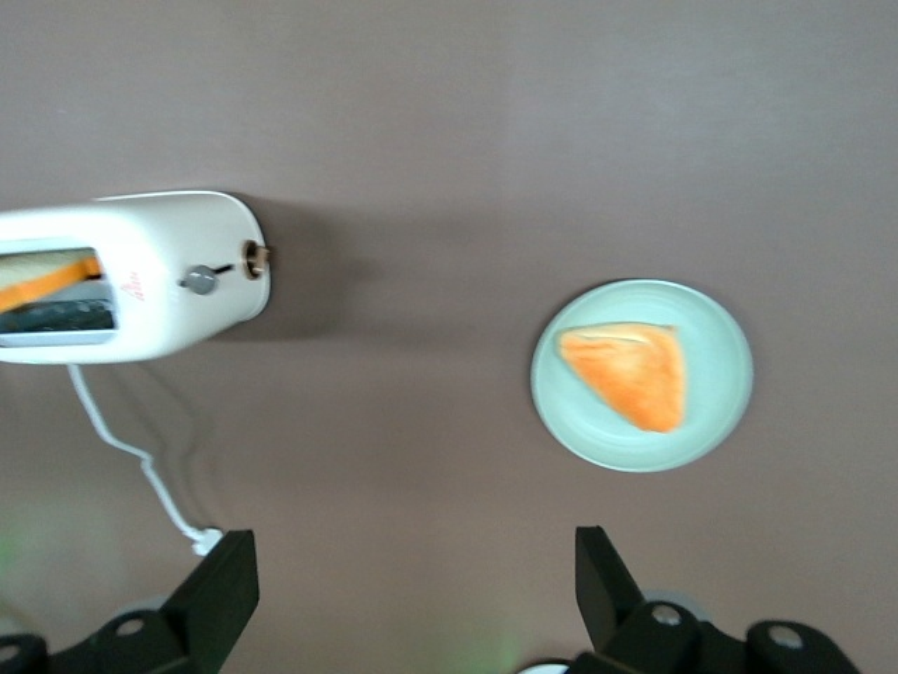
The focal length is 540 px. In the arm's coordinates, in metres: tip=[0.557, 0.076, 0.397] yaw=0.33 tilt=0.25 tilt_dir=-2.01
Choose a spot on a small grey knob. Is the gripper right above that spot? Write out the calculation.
Small grey knob: at (201, 281)
Going straight down, the gripper lands at: (518, 268)
Gap right in the image: about -0.240 m
Gap up in the image: about 0.016 m, ignoring height (the point only appears below the landing spot because of the viewpoint)
Image right, in the arm's axes = (cos(yaw), sin(yaw)) = (cos(0.33), sin(0.33)) = (0.946, 0.324)
Image up, in the arm's axes = (-sin(yaw), cos(yaw)) = (-0.324, 0.946)
Move = gap right * image right + gap up * image up = -0.240 * (0.946, 0.324) + 0.016 * (-0.324, 0.946) = (-0.232, -0.063) m
Target = tip + move = (0.557, 0.076) + (-0.232, -0.063) = (0.325, 0.013) m
Length of the move = sqrt((-0.232)^2 + (-0.063)^2) = 0.240 m
Lined up (within 0.02 m)? 0.240 >= 0.02, so no
